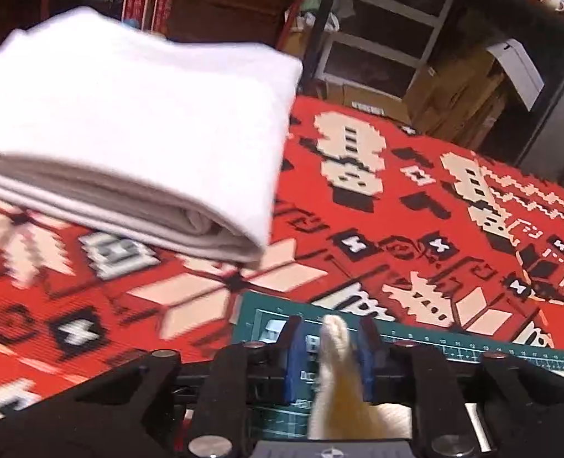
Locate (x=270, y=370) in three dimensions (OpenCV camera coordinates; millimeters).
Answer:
(-3, 34, 96)

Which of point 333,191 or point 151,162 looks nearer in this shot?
point 151,162

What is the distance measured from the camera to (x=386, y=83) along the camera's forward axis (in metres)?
1.726

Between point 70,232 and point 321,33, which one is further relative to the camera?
point 321,33

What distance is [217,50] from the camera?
0.357m

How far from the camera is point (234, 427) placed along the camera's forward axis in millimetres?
66

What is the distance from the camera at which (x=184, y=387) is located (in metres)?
0.090

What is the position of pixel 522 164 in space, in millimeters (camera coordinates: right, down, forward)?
(964, -267, 1445)

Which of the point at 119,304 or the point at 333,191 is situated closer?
the point at 119,304

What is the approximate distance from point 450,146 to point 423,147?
4.6cm

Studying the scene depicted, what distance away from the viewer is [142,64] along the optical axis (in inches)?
11.16

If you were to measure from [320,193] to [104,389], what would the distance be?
22.2 cm

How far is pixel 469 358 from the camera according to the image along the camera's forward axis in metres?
0.202

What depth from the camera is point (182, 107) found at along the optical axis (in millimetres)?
252

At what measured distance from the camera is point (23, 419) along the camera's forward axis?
60 mm

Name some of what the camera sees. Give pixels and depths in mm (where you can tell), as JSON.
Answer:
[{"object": "red patterned bedspread", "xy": [444, 232], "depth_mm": 288}, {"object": "green cutting mat", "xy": [444, 343]}, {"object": "folded white garment", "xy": [113, 127], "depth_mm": 215}]

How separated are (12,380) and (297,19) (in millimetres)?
1521

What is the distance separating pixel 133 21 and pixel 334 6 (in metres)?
0.905
